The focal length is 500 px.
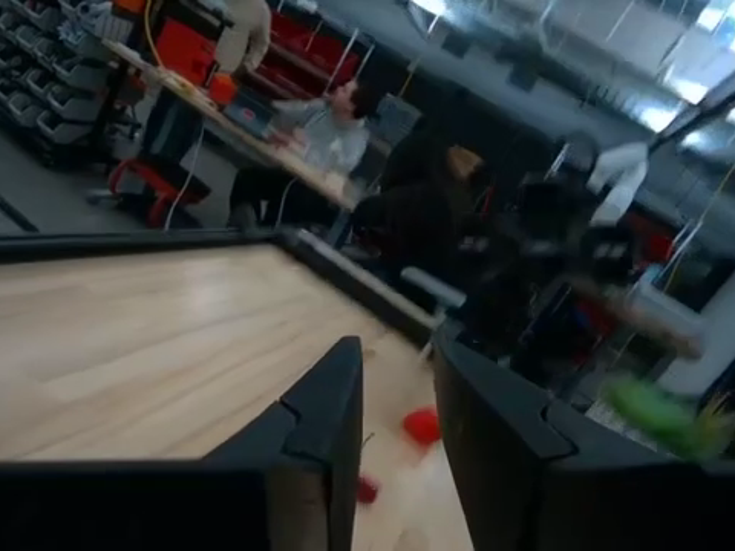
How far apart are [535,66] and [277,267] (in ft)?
13.794

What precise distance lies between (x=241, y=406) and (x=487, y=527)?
14.31 inches

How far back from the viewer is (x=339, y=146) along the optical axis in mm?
2575

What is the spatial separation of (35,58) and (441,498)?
3207 millimetres

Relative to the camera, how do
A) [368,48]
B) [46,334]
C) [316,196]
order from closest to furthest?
[46,334]
[316,196]
[368,48]

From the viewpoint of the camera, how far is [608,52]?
12.320ft

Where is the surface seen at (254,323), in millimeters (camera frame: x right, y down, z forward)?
(-127, 54, 555)

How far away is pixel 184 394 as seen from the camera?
386 mm

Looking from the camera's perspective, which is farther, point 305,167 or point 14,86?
point 14,86

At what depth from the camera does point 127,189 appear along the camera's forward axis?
2.781 meters

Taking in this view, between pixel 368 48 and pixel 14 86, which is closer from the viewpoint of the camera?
pixel 14 86

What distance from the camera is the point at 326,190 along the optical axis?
2164 mm

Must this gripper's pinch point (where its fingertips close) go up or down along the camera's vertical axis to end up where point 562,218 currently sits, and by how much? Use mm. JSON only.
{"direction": "up", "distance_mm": 86}

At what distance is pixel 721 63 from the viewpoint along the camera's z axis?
11.378 ft

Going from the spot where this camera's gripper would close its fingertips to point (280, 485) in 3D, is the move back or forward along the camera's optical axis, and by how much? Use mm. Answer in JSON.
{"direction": "back", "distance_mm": 74}

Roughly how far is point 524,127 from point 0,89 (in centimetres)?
376.8

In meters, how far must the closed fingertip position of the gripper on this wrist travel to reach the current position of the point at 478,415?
0.032

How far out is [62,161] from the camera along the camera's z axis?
9.192ft

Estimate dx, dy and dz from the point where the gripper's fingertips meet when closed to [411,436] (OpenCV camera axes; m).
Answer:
(0.038, 0.150, 0.410)

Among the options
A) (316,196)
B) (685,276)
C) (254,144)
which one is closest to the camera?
(254,144)

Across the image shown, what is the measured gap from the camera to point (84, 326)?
15.39 inches

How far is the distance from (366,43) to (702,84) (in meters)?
2.683

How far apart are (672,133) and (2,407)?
14.808ft

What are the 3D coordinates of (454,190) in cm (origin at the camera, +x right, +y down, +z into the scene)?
(32.3, -31.9, 187.6)

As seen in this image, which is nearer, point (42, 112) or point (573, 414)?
point (573, 414)

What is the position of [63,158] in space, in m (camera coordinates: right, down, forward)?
(-1.763, -0.679, 2.809)

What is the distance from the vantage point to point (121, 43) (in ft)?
8.540
